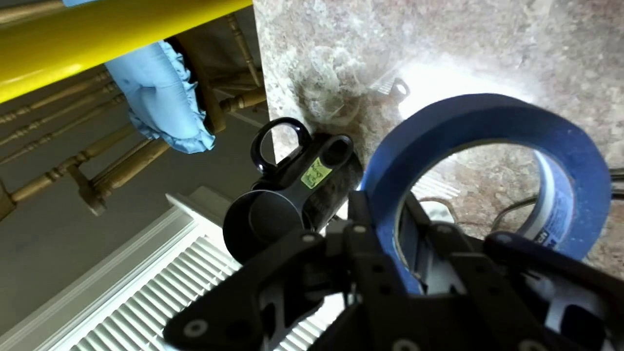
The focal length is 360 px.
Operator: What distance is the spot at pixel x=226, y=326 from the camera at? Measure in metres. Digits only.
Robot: 0.084
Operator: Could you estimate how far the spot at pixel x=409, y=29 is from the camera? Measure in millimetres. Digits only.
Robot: 273
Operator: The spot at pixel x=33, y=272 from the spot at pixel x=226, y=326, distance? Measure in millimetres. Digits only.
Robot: 1180
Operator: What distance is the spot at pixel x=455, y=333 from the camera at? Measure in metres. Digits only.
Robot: 0.083
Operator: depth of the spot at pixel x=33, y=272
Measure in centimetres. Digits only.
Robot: 97.2
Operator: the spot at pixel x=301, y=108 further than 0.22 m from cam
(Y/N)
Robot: Y
